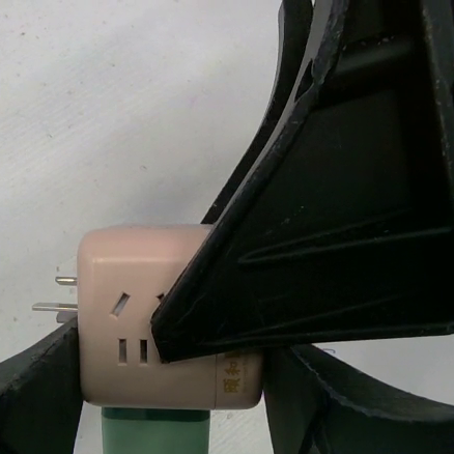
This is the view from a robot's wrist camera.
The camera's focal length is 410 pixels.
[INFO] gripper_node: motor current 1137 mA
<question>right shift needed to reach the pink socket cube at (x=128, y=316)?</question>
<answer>No</answer>
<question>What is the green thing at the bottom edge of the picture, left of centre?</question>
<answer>a green object, only partly in view</answer>
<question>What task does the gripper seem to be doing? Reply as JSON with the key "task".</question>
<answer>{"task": "gripping or picking up a plug adapter"}</answer>
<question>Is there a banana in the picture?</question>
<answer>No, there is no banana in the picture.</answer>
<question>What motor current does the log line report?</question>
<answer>1137 mA</answer>
